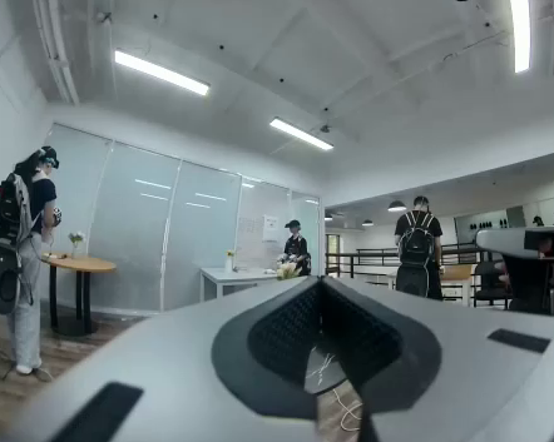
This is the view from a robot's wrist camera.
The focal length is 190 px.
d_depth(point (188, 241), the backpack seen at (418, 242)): 1.31m
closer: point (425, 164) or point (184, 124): point (425, 164)
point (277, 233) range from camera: 3.75m
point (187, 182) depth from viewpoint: 2.92m
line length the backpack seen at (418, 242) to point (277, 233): 2.57m
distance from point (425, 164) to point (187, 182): 3.98m
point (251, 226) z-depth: 3.47m
